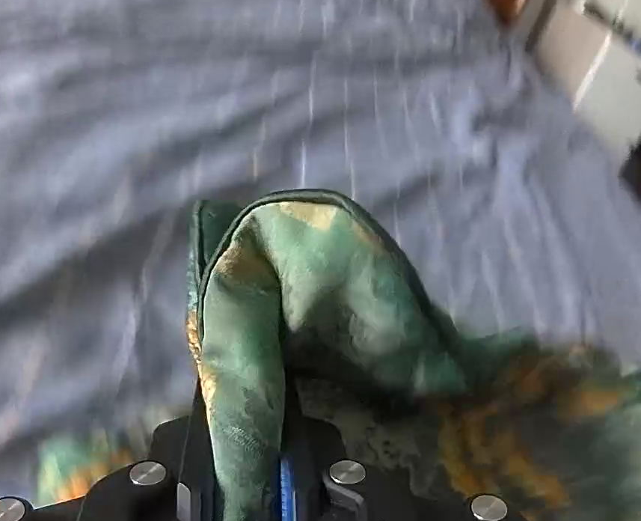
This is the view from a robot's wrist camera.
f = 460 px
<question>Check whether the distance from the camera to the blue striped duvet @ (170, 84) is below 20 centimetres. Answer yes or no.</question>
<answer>no</answer>
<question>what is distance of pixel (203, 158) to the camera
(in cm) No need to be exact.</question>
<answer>37 centimetres</answer>
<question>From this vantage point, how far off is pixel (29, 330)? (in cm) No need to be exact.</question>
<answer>22 centimetres</answer>
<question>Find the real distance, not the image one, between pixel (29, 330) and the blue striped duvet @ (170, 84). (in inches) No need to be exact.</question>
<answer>13 inches</answer>
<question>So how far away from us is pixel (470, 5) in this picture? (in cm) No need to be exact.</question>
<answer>113 centimetres</answer>
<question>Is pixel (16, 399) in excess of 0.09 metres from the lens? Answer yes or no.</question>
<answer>yes</answer>
